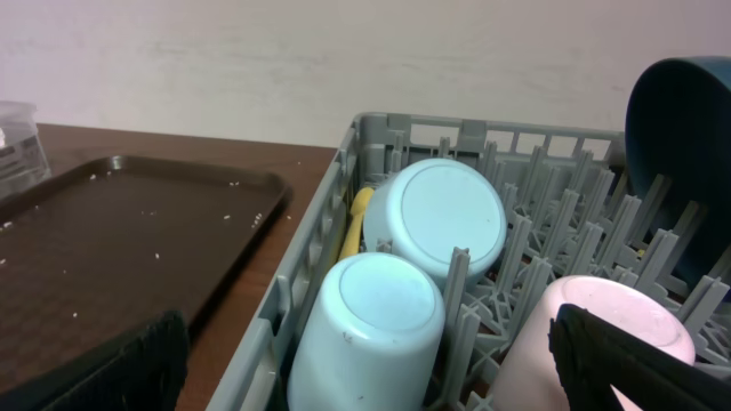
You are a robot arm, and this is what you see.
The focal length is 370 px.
How far do the fingertips need to slide left or right to match up with the large dark brown serving tray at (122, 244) (centimeters)? Tell me briefly.
25.0cm to the left, approximately.
Gripper tips nearest to the light blue cup at (435, 211) or the grey rack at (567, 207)? Answer in a sentence.
The light blue cup — that one's closer.
What forward distance along the approach axis separates the fingertips from the large dark brown serving tray (centimeters)? Tell me briefly.
25.6cm ahead.
